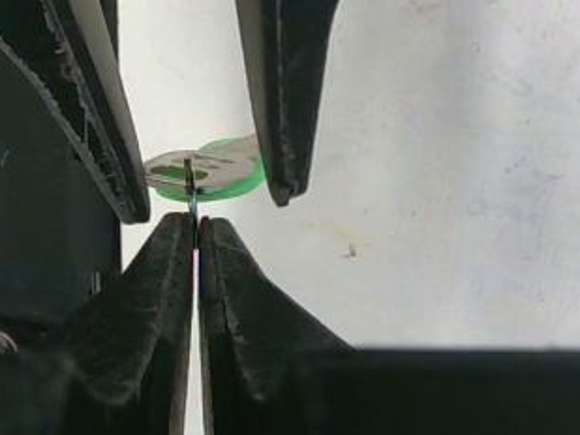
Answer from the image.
Which one is more in the foreground, the point at x=141, y=44 or the point at x=246, y=162? The point at x=246, y=162.
Where along the depth axis is the point at x=564, y=312, counting from the camera? I need it in millimetres. 294mm.
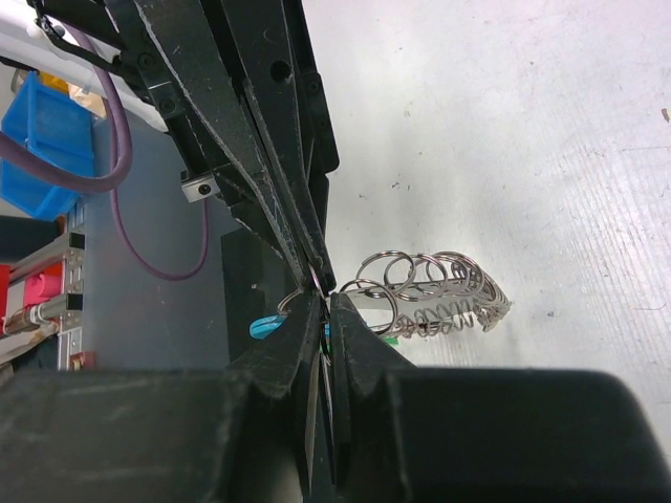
Which one is more in the foreground, the point at x=329, y=225 or the point at x=120, y=312? The point at x=329, y=225.
Where along the depth axis is the point at x=346, y=315, counting from the camera? I need it in millimetres. 116mm.
